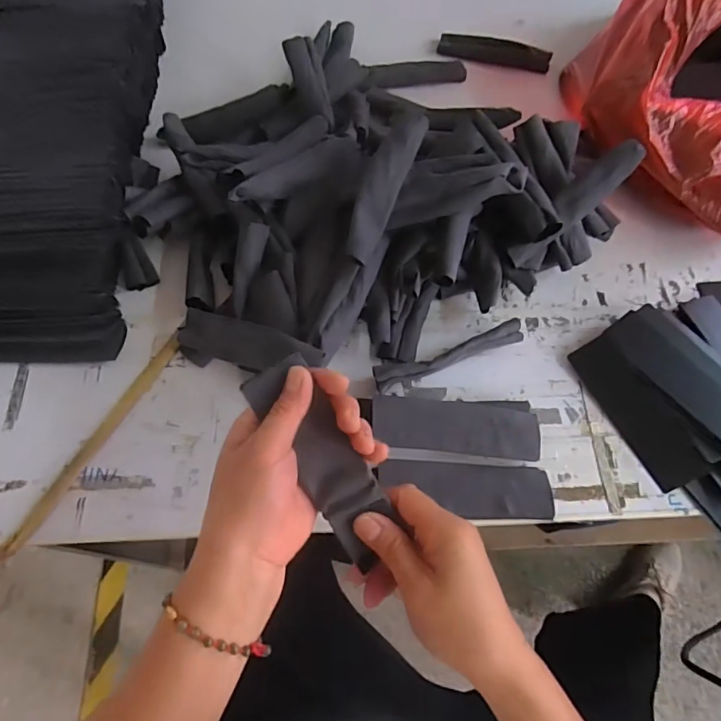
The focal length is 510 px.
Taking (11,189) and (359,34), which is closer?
(11,189)

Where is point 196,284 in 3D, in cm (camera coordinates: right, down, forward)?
(-15.6, -7.3, 48.7)

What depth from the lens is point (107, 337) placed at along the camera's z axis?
488mm

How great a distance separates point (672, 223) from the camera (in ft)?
1.88

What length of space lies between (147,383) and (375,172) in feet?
0.94

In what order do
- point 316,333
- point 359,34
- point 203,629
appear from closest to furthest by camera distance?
point 203,629 < point 316,333 < point 359,34

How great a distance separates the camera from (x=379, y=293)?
0.49 meters

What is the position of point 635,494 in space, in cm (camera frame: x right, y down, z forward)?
(24.6, 12.0, 45.6)

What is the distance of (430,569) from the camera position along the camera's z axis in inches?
12.29

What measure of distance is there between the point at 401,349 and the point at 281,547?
0.23 m

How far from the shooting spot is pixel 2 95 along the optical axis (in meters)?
0.50

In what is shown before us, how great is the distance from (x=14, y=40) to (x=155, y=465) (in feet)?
1.54

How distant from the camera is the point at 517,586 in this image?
1.14 metres

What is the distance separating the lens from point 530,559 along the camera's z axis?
1197 mm

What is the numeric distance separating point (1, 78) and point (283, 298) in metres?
0.37

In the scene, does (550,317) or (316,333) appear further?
(550,317)

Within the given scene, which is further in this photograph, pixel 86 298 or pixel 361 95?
pixel 361 95

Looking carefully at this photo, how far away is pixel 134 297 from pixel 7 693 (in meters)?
1.02

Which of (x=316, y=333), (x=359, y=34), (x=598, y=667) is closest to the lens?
(x=316, y=333)

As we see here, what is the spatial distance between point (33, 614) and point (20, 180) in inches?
39.87

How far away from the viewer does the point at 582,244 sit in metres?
0.51

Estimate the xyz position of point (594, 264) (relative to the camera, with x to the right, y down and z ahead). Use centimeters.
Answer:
(25.3, -10.4, 55.1)

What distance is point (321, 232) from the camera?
19.46 inches
